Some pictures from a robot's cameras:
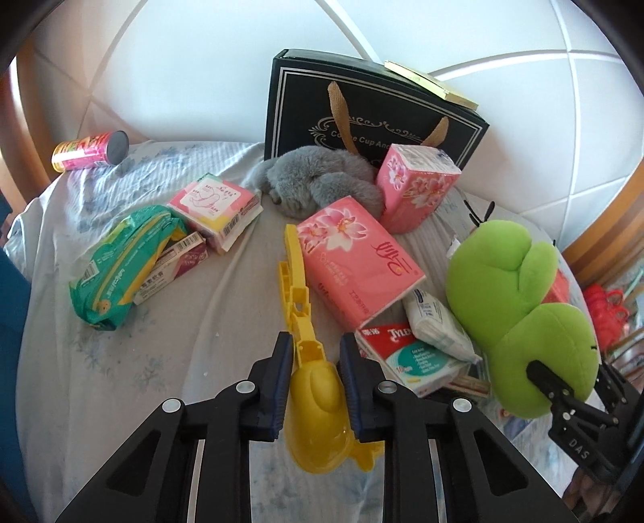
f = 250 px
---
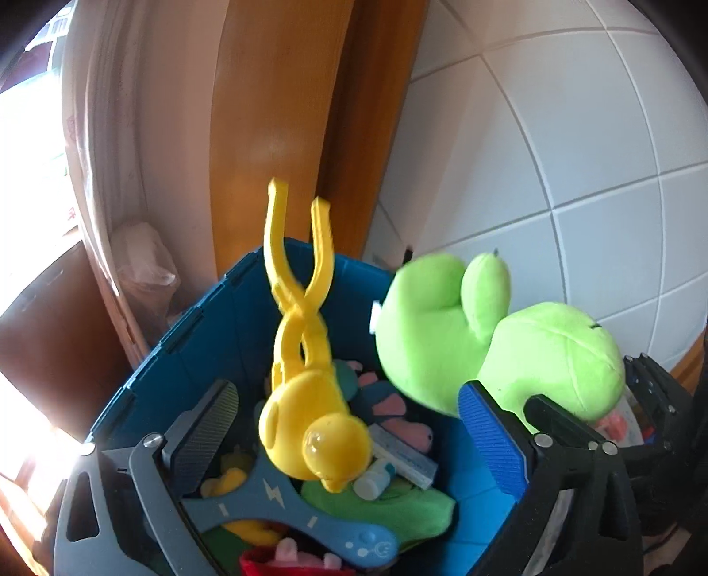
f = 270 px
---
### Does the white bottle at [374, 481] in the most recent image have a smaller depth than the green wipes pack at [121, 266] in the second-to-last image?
no

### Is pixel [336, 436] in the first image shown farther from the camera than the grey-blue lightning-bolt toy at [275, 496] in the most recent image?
no

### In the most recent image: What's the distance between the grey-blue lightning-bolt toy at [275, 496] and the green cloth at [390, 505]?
139 mm

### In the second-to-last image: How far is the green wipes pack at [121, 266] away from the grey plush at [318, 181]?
222 mm

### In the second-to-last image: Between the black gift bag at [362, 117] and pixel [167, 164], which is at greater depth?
pixel [167, 164]

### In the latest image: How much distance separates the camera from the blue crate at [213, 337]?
288 mm

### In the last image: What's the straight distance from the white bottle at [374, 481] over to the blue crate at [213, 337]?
257 mm

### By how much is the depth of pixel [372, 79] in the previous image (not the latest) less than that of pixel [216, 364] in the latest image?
97 mm

